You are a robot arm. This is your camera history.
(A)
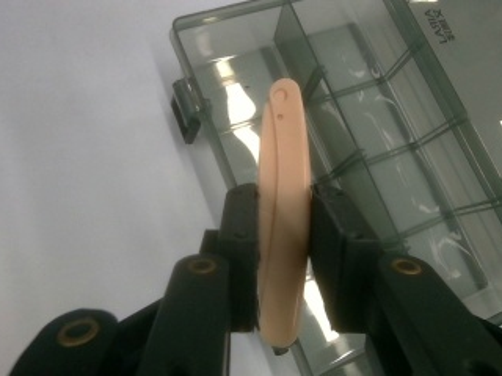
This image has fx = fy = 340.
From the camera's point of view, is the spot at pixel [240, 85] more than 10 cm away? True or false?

true

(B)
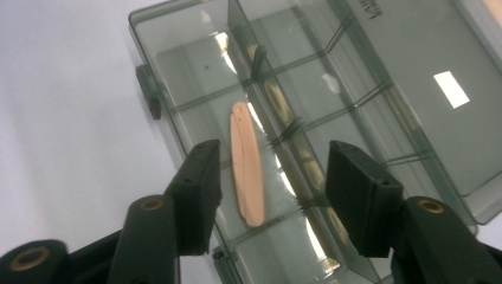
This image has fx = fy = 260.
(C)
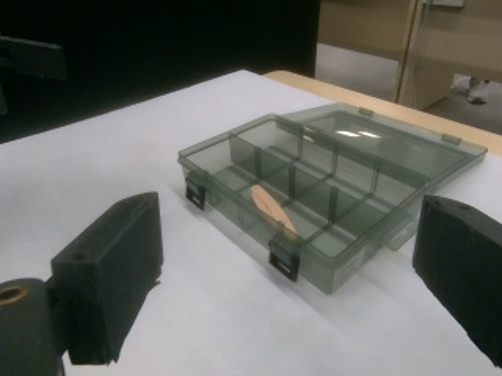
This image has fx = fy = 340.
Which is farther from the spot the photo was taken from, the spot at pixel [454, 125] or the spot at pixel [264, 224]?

Comparing the spot at pixel [264, 224] and the spot at pixel [454, 125], the more distant object is the spot at pixel [454, 125].

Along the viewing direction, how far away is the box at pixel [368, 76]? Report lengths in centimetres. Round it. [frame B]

Relative to the camera, the box at pixel [368, 76] sits at a depth of 17 cm.

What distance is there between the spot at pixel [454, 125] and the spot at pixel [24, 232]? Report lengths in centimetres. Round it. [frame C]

The direct distance between the spot at pixel [454, 125] and the spot at pixel [24, 232] works out to 54 cm.

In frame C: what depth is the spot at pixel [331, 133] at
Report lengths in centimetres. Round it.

From the lens, the spot at pixel [331, 133] is about 42 cm away.

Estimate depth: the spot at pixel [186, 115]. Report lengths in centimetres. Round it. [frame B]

Judging by eye, the spot at pixel [186, 115] is 18 cm from the camera.

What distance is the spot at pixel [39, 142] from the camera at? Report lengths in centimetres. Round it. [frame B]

The camera is separated from the spot at pixel [39, 142] by 17 cm.

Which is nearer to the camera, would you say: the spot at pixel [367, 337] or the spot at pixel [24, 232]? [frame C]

Checking the spot at pixel [367, 337] against the spot at pixel [24, 232], the one with less depth is the spot at pixel [367, 337].

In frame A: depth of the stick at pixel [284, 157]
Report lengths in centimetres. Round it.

From the lens, the stick at pixel [284, 157] is about 9 cm away.

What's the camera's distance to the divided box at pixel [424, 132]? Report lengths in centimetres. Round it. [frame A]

The depth of the divided box at pixel [424, 132] is 21 cm.

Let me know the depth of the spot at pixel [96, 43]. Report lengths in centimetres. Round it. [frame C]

The range from the camera to the spot at pixel [96, 43] is 80 cm.

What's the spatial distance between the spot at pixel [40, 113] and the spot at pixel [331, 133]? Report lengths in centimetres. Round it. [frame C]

In the real scene, the spot at pixel [40, 113] and the spot at pixel [331, 133] are separated by 69 cm, point to point.

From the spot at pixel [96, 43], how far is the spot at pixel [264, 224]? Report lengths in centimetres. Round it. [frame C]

Straight-line distance, the spot at pixel [96, 43] to the spot at pixel [264, 224]: 75 cm.

